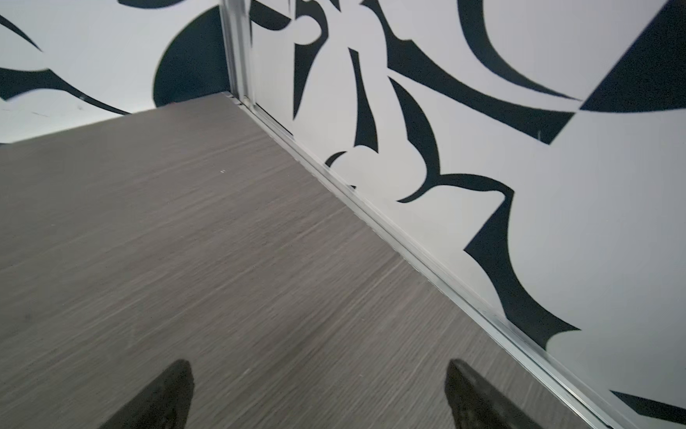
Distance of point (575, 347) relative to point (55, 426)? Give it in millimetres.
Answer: It comes to 413 mm.
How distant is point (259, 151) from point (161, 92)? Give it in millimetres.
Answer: They're about 203 mm apart.
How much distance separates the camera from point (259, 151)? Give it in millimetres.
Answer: Point (259, 151) sits about 374 mm away.
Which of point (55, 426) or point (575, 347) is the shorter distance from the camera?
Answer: That would be point (55, 426).
